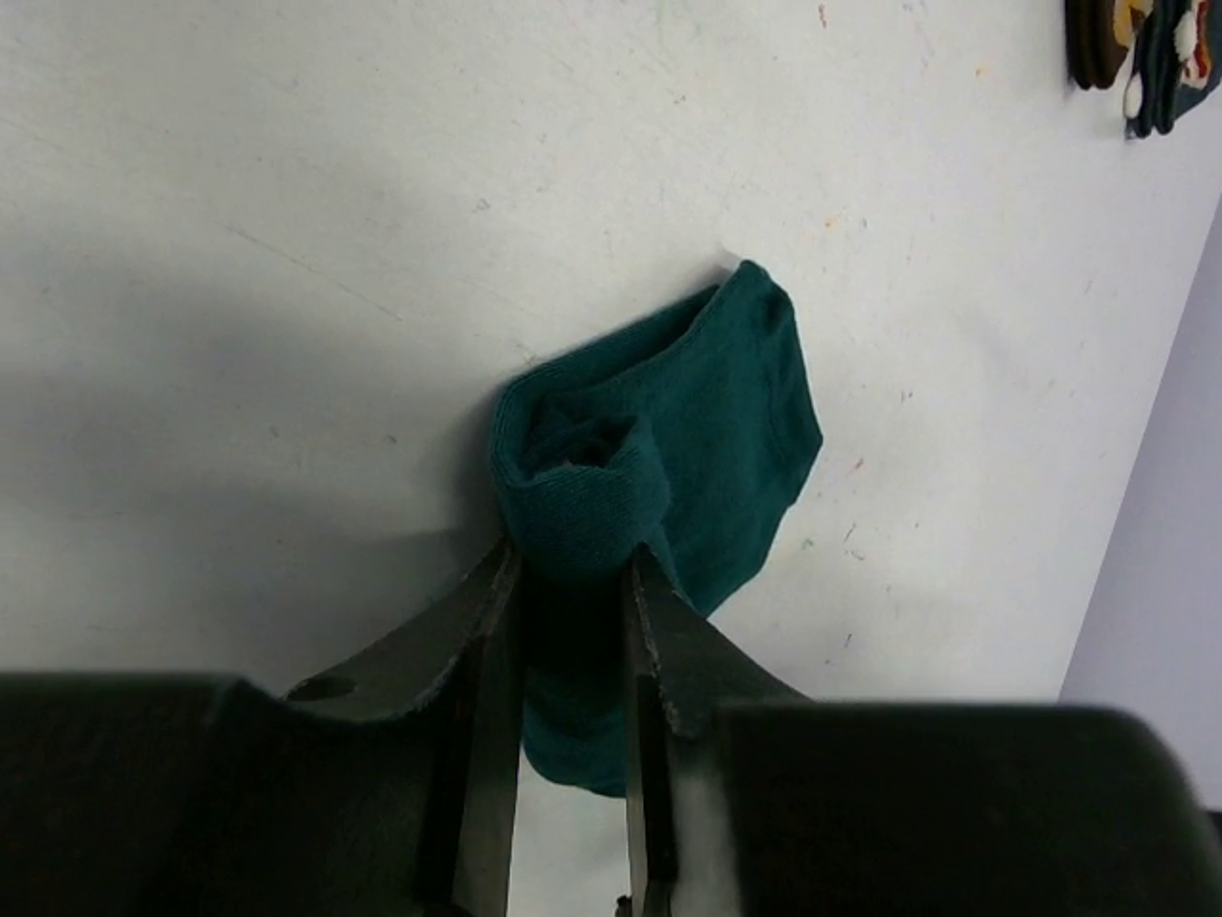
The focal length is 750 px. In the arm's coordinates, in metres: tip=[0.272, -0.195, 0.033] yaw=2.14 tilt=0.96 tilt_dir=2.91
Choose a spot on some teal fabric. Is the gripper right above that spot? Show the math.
Teal fabric: pixel (631, 444)
Where the gripper would land: (502, 521)
Error right in the image ≈ 0.014 m
Error up in the image ≈ 0.021 m
Image right, in the arm's axes = (cos(yaw), sin(yaw)) = (cos(2.14), sin(2.14)) = (-0.539, 0.842)
Image up, in the arm's axes = (-sin(yaw), cos(yaw)) = (-0.842, -0.539)
Move = error right · image right + error up · image up = 0.014 · (-0.539, 0.842) + 0.021 · (-0.842, -0.539) = (-0.025, 0.000) m
Goal = tip + move = (0.272, -0.195) + (-0.025, 0.000) = (0.247, -0.195) m
Distance to move = √((-0.025)² + 0.000²) = 0.025 m
Lined up (within 0.02 m)? 0.025 ≥ 0.02, so no
